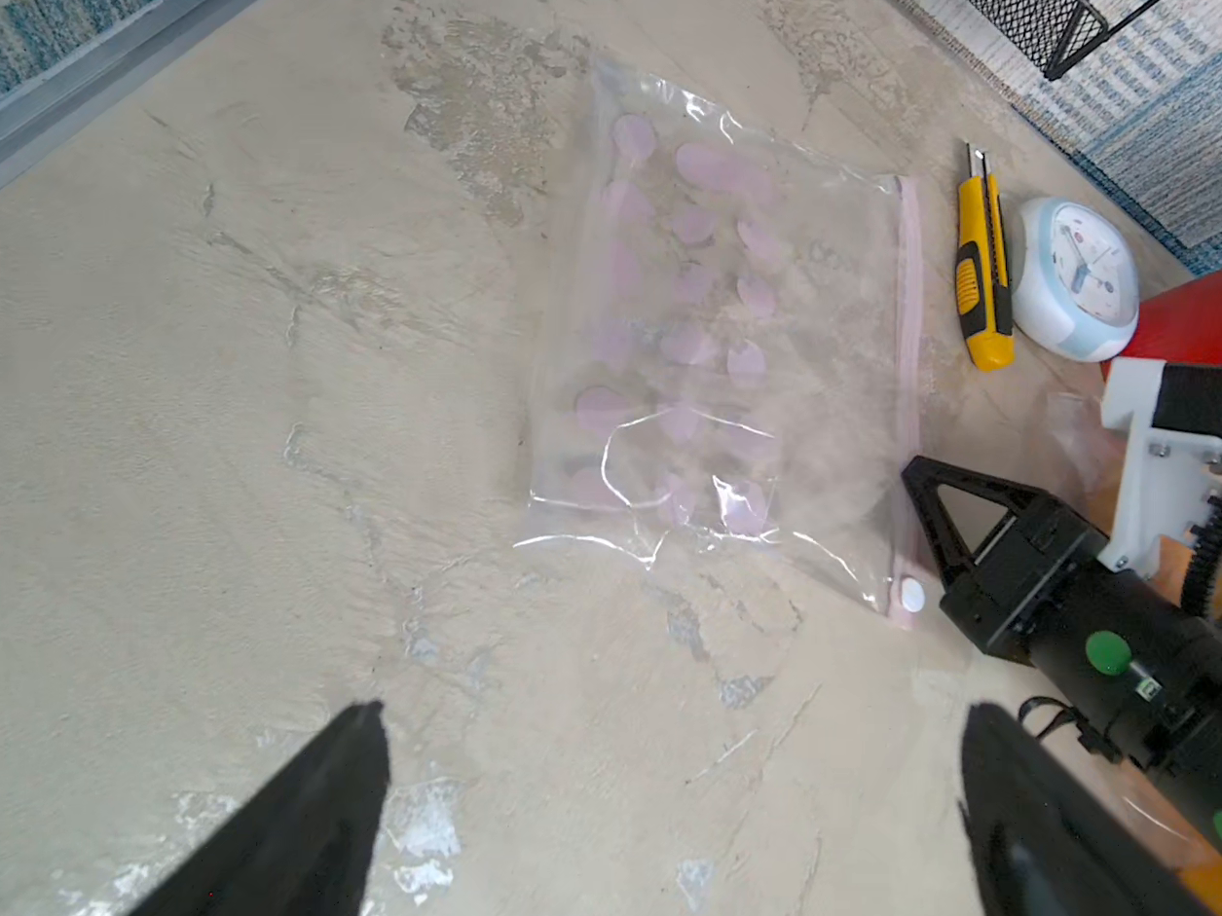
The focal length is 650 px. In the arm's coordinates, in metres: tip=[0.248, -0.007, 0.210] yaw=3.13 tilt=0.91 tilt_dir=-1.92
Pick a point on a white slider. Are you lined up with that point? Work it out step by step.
White slider: at (910, 597)
Going straight down, the gripper lands at: (484, 684)
Error right in the image ≈ 0.218 m
Error up in the image ≈ 0.036 m
Image right, in the arm's axes = (cos(yaw), sin(yaw)) = (cos(3.13), sin(3.13)) = (-1.000, 0.012)
Image up, in the arm's axes = (-sin(yaw), cos(yaw)) = (-0.012, -1.000)
Move = error right * image right + error up * image up = 0.218 * (-1.000, 0.012) + 0.036 * (-0.012, -1.000) = (-0.218, -0.033) m
New position = tip + move = (0.248, -0.007) + (-0.218, -0.033) = (0.030, -0.040) m
Distance to move = sqrt((-0.218)^2 + (-0.033)^2) = 0.220 m
Lined up (within 0.02 m)? 0.220 >= 0.02, so no
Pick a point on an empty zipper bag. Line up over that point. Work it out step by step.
Empty zipper bag: at (711, 334)
Going straight down, the gripper lands at: (484, 684)
Error right in the image ≈ 0.102 m
Error up in the image ≈ 0.160 m
Image right, in the arm's axes = (cos(yaw), sin(yaw)) = (cos(3.13), sin(3.13)) = (-1.000, 0.012)
Image up, in the arm's axes = (-sin(yaw), cos(yaw)) = (-0.012, -1.000)
Move = error right * image right + error up * image up = 0.102 * (-1.000, 0.012) + 0.160 * (-0.012, -1.000) = (-0.104, -0.159) m
New position = tip + move = (0.248, -0.007) + (-0.104, -0.159) = (0.144, -0.166) m
Distance to move = sqrt((-0.104)^2 + (-0.159)^2) = 0.190 m
Lined up to begin with (within 0.02 m)? 0.190 >= 0.02, so no
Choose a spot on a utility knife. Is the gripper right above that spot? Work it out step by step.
Utility knife: at (983, 261)
Going straight down, the gripper lands at: (484, 684)
Error right in the image ≈ 0.293 m
Error up in the image ≈ 0.233 m
Image right, in the arm's axes = (cos(yaw), sin(yaw)) = (cos(3.13), sin(3.13)) = (-1.000, 0.012)
Image up, in the arm's axes = (-sin(yaw), cos(yaw)) = (-0.012, -1.000)
Move = error right * image right + error up * image up = 0.293 * (-1.000, 0.012) + 0.233 * (-0.012, -1.000) = (-0.296, -0.229) m
New position = tip + move = (0.248, -0.007) + (-0.296, -0.229) = (-0.048, -0.236) m
Distance to move = sqrt((-0.296)^2 + (-0.229)^2) = 0.374 m
Lined up (within 0.02 m)? 0.374 >= 0.02, so no
